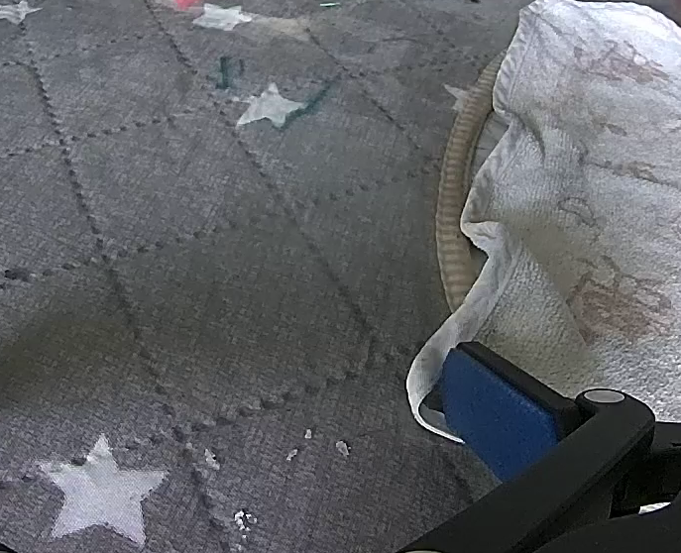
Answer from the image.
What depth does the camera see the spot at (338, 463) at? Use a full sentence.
The distance from the camera to the spot at (338, 463) is 5.8 inches.

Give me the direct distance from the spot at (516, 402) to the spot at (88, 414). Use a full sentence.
Going straight from the spot at (516, 402) to the spot at (88, 414) covers 3.4 inches.

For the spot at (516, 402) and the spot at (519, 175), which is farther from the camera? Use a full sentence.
Between the spot at (516, 402) and the spot at (519, 175), the more distant from the lens is the spot at (519, 175).

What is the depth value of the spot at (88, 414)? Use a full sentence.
The distance between the lens and the spot at (88, 414) is 5.8 inches.

